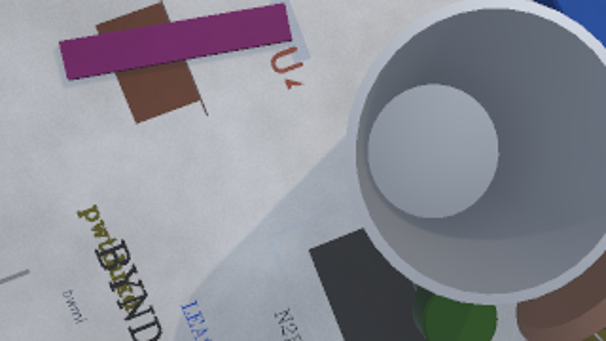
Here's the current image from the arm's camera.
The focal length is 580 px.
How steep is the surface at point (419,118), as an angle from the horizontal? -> ~0°
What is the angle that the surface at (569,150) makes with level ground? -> ~80°
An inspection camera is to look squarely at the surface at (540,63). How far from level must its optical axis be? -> ~10°
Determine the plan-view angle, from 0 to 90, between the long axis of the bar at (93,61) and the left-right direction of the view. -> ~11°
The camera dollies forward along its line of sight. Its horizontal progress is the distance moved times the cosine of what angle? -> ~88°
